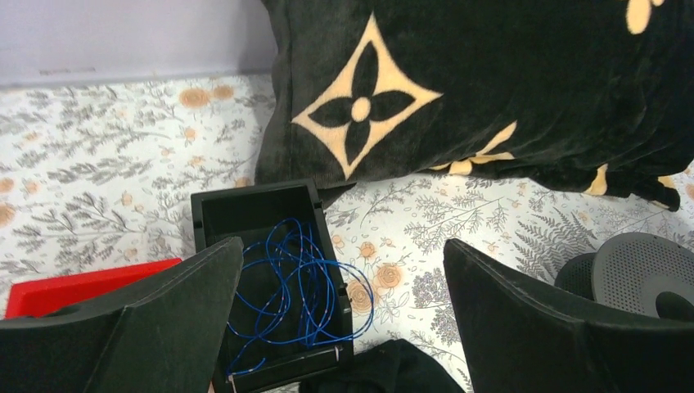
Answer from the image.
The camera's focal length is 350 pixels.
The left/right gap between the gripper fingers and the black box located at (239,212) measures 11.2 cm left.
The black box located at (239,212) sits 36.5 cm from the camera.
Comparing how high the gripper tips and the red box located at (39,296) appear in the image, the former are higher.
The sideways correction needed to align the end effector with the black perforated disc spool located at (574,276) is 27.7 cm right.
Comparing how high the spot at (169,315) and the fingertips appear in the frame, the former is lower.
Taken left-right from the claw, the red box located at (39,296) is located 23.3 cm left.
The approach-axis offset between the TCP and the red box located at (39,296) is 3.2 cm.
